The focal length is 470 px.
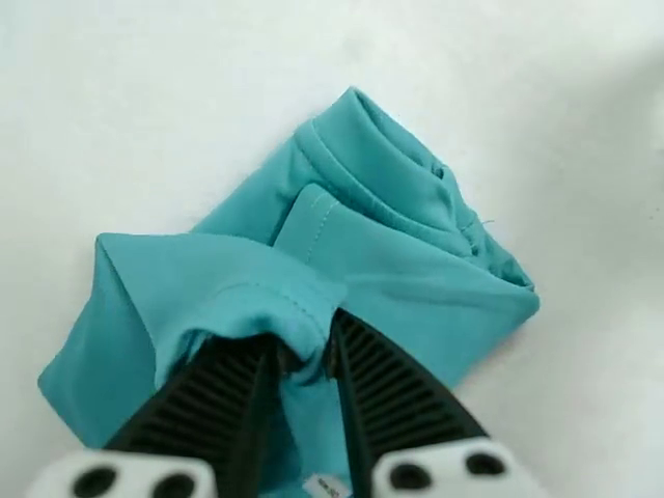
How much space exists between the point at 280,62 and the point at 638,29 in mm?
139

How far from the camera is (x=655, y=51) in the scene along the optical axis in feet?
0.587

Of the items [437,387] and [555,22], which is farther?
[555,22]

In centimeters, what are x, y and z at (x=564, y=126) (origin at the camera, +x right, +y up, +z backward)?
(9.0, 4.8, -18.2)

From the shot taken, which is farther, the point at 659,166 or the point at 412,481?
the point at 659,166

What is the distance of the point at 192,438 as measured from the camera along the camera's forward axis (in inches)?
3.24

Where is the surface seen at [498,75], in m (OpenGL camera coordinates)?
(0.065, 0.068, -0.183)

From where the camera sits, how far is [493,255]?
0.175 m

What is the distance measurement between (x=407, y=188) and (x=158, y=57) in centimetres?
11.4

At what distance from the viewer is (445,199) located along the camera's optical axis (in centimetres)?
16.5

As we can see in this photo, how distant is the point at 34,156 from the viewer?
0.640 feet

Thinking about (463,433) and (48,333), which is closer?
(463,433)

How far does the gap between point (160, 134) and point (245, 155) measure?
3.6 cm

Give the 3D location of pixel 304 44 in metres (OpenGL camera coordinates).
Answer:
(-0.011, 0.081, -0.186)

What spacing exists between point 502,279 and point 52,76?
0.646 feet

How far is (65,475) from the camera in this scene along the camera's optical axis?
0.229ft

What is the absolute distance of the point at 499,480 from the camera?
71mm

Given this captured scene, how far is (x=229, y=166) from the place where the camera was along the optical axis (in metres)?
0.191

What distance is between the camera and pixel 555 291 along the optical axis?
0.186 metres

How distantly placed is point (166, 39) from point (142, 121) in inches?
1.34

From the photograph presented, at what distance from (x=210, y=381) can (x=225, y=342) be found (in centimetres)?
1.5
